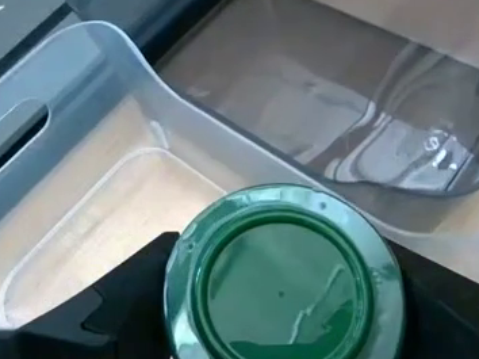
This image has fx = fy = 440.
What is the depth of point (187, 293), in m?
0.079
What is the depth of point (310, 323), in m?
0.076
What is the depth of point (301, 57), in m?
0.257
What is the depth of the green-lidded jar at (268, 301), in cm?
7.8
